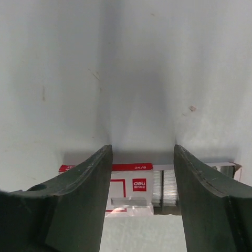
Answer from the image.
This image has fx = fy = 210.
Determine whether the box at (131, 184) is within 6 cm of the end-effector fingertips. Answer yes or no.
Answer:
yes
